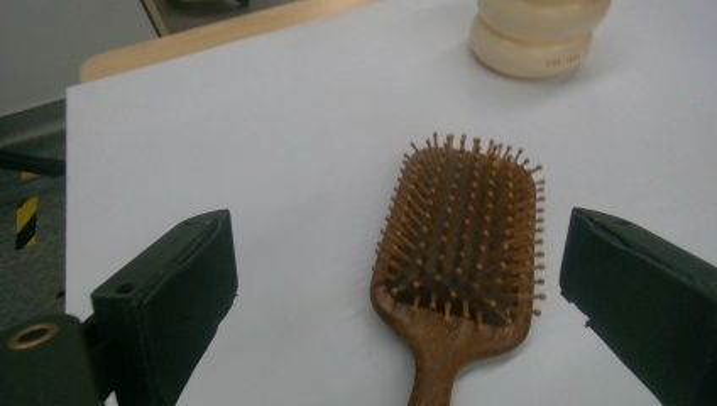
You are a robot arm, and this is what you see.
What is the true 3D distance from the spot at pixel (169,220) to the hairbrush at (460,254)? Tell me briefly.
I'd say 0.184 metres.
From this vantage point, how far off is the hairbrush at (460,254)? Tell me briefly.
The depth is 0.184 metres.
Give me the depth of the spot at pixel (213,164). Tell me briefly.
About 0.268 metres from the camera.
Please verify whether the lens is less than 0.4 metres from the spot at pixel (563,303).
Yes
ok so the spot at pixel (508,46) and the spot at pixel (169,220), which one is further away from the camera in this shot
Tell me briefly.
The spot at pixel (508,46), it's more distant.
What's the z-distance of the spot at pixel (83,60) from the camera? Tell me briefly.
Roughly 1.168 metres.
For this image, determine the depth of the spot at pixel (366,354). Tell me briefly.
The spot at pixel (366,354) sits about 0.185 metres away.
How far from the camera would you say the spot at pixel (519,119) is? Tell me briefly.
0.286 metres, roughly.
